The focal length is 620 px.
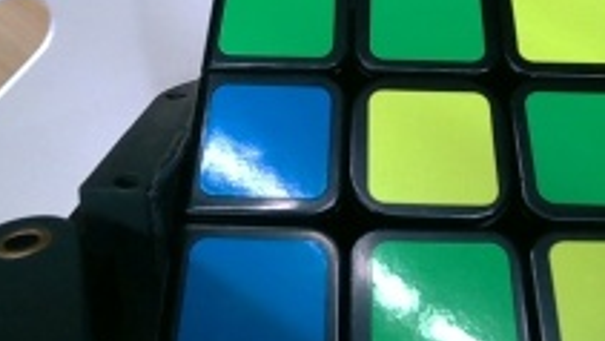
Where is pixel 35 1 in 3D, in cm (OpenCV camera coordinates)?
(-13.0, -8.3, 30.8)

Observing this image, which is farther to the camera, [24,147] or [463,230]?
[24,147]

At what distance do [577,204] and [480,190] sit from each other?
12 mm

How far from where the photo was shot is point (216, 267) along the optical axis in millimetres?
75

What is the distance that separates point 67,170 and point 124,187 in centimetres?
16.6

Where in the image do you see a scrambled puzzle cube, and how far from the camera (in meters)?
(431,190), 0.077 meters

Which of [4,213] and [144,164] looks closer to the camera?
[144,164]

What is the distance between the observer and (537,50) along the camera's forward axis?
0.085 m

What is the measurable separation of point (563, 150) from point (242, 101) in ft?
0.141

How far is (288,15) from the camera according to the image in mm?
91

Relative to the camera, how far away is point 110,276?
0.078 metres

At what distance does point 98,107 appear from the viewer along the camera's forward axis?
22.3 centimetres

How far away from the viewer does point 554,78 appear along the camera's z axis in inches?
3.26

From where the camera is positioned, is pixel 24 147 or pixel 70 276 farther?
pixel 24 147

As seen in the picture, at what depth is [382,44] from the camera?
8.7 centimetres

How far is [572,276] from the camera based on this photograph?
71 millimetres

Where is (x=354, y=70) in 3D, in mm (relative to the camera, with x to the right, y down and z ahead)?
(7, -14, 88)
